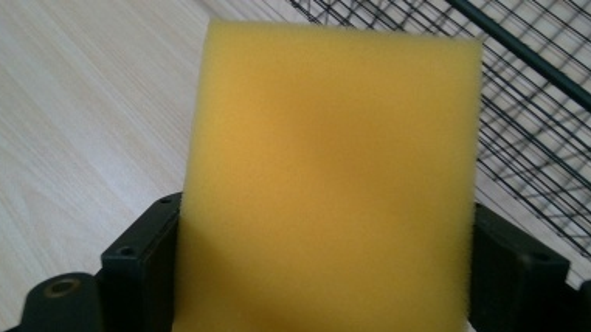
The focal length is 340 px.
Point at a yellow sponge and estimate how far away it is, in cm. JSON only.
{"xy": [332, 202], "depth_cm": 6.9}
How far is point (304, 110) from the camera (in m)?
0.070
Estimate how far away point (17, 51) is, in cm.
20.9
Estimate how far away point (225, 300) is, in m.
0.070
